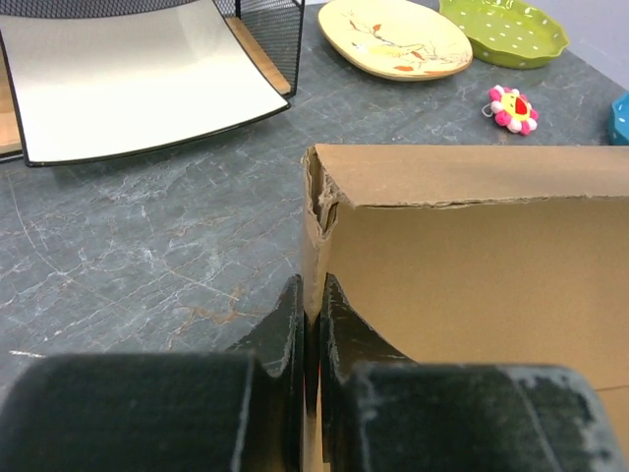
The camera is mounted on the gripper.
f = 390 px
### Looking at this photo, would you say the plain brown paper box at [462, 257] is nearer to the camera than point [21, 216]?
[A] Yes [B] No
A

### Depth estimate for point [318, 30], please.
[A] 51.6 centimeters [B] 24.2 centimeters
A

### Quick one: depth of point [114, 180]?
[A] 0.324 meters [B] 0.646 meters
A

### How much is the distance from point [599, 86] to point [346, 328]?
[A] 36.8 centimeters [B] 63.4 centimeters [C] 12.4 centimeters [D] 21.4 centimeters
B

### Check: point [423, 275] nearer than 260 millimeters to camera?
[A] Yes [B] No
A

